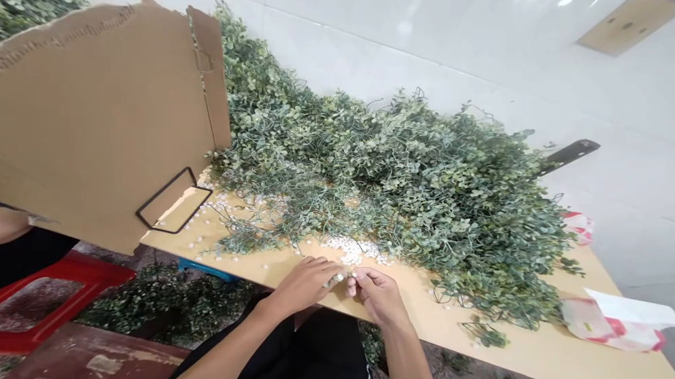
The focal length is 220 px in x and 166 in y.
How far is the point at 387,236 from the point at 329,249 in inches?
5.56

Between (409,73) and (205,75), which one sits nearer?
(205,75)

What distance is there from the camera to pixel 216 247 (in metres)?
0.347

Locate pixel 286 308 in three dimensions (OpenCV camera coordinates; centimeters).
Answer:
(-7.9, 24.4, 31.0)

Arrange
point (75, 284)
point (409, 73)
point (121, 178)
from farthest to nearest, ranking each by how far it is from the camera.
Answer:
point (75, 284) → point (409, 73) → point (121, 178)

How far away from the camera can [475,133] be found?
0.544 meters

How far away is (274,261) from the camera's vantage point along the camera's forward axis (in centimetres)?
39.4

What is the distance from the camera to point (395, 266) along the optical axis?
0.481 m

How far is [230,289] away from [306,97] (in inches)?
42.15

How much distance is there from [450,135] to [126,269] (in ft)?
4.705

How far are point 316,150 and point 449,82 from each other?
382 millimetres

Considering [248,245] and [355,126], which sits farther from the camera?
[355,126]

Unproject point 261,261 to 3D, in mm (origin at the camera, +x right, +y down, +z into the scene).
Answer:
(-146, 181, 383)

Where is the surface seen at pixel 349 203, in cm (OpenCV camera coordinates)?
(2.8, 5.0, 56.6)

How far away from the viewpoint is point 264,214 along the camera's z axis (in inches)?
18.12

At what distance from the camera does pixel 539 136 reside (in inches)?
24.82

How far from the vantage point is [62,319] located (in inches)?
23.84

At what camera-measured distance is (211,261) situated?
35.9cm

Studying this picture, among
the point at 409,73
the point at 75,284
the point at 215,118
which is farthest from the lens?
the point at 75,284

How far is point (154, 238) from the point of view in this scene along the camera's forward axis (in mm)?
355

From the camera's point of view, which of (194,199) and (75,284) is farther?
(75,284)

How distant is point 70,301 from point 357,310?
3.409 feet

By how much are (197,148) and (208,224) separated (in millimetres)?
210
